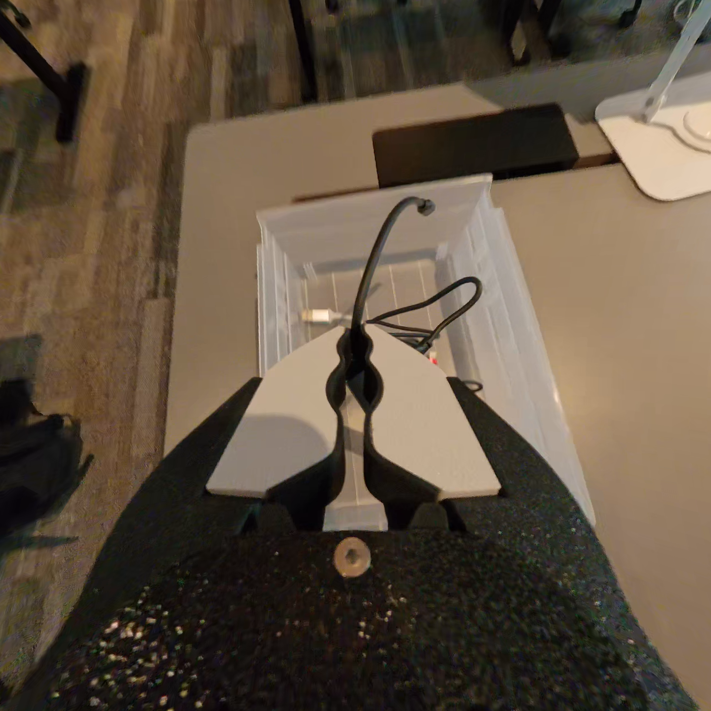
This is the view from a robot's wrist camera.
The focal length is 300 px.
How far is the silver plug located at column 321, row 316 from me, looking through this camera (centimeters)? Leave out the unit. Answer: 34
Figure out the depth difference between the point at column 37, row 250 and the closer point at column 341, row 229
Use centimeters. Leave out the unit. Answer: 109
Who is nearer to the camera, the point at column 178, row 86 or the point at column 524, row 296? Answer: point at column 524, row 296
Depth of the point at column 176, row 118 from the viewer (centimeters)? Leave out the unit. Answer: 154
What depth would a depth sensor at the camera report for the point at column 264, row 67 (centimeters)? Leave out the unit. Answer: 159
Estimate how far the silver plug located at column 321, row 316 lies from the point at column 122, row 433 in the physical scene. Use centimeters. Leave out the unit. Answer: 120
